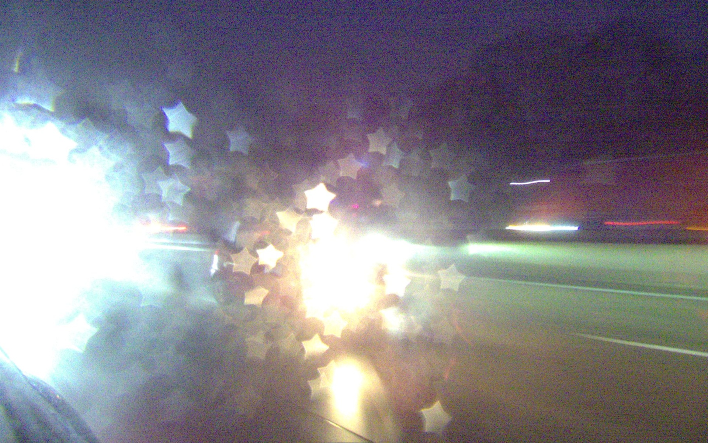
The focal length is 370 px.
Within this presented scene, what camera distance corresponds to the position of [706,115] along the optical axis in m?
38.7

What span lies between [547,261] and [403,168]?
153 feet

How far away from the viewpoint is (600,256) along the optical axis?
905cm

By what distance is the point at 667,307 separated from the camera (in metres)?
6.11

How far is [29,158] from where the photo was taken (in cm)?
357

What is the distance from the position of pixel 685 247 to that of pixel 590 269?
186 centimetres

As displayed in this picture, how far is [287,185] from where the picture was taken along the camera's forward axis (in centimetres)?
7589

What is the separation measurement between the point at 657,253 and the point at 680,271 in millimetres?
516

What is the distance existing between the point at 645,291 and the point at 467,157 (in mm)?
41896

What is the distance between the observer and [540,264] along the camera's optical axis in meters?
9.91

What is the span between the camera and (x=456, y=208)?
43534 millimetres

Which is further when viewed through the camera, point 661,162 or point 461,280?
point 661,162

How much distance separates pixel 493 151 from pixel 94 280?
53355 millimetres

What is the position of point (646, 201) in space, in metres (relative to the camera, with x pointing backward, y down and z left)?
(-17.87, -0.90, -14.47)

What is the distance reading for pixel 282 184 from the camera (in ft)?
245

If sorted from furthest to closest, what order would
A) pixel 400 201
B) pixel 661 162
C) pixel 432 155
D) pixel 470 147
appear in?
pixel 432 155 → pixel 470 147 → pixel 400 201 → pixel 661 162

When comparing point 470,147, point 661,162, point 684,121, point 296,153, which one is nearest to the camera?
point 661,162

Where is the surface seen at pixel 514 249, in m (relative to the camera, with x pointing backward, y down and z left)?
(-10.44, 0.80, -4.70)

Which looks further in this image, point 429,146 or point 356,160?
point 356,160

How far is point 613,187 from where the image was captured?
18741mm

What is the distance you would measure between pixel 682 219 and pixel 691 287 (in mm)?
8600

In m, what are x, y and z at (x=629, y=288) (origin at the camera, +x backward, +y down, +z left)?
(-7.92, 1.43, -6.05)

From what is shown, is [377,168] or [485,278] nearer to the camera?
[485,278]
